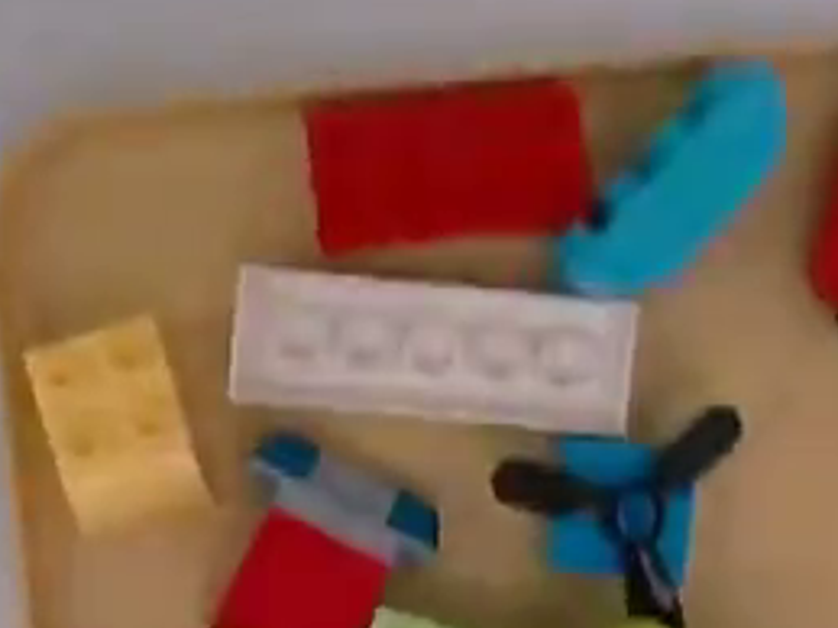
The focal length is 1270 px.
1. If the white block near (321,341) and the pale yellow block near (108,396) swapped places, which way would the pale yellow block near (108,396) have to move across the image, left or right?
right
2. If the pale yellow block near (108,396) should be pushed away from the white block near (321,341), do the fingers go on its left or right side in the camera image?
right
